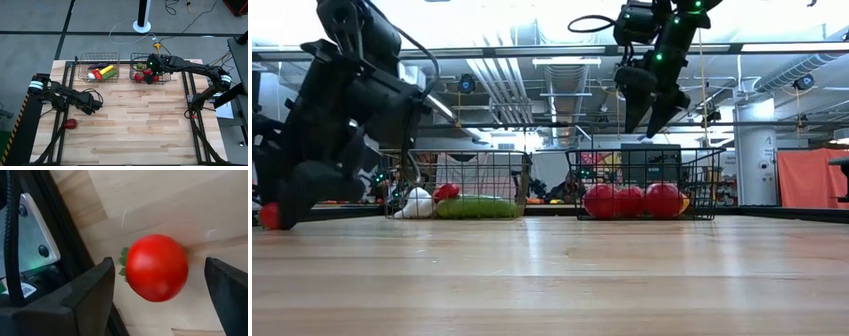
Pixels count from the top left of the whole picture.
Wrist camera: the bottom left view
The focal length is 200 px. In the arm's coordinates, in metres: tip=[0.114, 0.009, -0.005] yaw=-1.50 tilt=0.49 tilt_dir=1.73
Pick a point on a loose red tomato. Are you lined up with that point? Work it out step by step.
Loose red tomato: at (156, 267)
Where the gripper would land: (161, 266)
Offset right in the image ≈ 0.004 m
Offset up in the image ≈ 0.010 m
Image right, in the arm's axes = (cos(yaw), sin(yaw)) = (cos(-1.50), sin(-1.50)) = (0.071, -0.997)
Image up, in the arm's axes = (-sin(yaw), cos(yaw)) = (0.997, 0.071)
Move = offset right * image right + offset up * image up = 0.004 * (0.071, -0.997) + 0.010 * (0.997, 0.071) = (0.010, -0.003) m
Goal = tip + move = (0.114, 0.009) + (0.010, -0.003) = (0.124, 0.006) m
Length of the move = sqrt(0.010^2 + (-0.003)^2) = 0.010 m
Lined up (within 0.02 m)? 0.010 < 0.02, so yes
